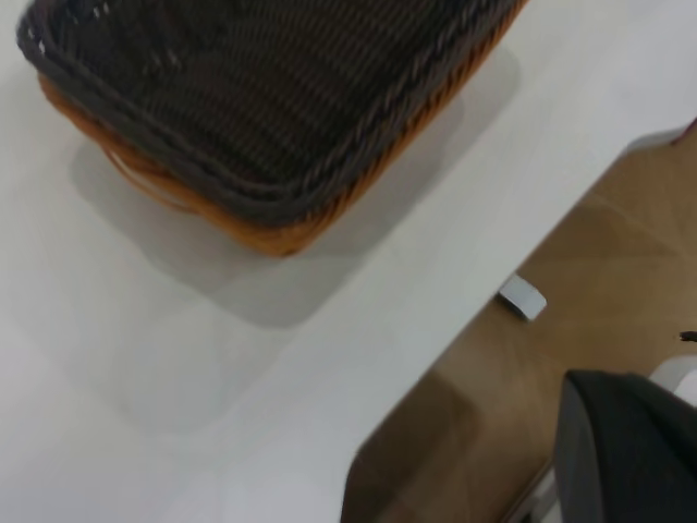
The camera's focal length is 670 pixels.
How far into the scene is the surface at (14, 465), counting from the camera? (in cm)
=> 37.3 centimetres
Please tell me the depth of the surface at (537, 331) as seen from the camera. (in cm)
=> 130.5 centimetres
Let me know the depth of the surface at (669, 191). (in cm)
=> 147.2 centimetres
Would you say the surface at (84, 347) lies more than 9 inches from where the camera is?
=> Yes
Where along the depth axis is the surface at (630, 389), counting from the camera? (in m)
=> 0.117 metres
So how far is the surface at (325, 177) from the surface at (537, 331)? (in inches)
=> 41.1 inches
